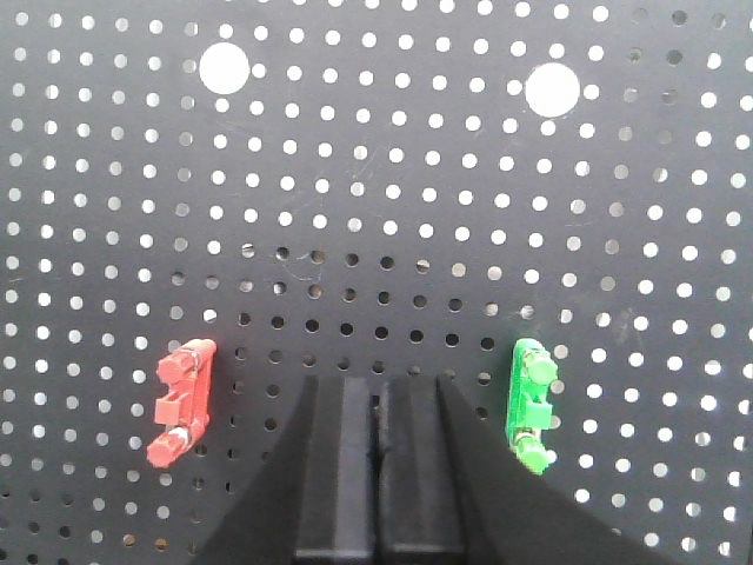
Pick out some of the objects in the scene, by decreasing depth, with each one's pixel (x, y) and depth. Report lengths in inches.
1. red plastic block: [184, 411], 9.8 in
2. green plastic block: [533, 370], 8.9 in

